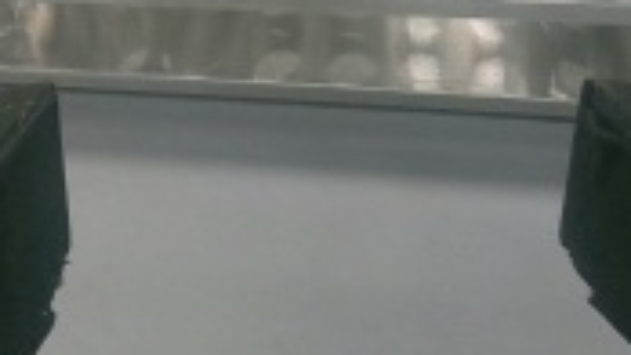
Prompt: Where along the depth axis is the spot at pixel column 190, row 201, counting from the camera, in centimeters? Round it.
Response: About 20 centimeters from the camera.

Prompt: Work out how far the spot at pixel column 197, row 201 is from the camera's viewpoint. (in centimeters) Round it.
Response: Estimated at 20 centimeters.

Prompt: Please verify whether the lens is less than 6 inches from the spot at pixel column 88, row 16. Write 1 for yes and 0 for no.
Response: 0

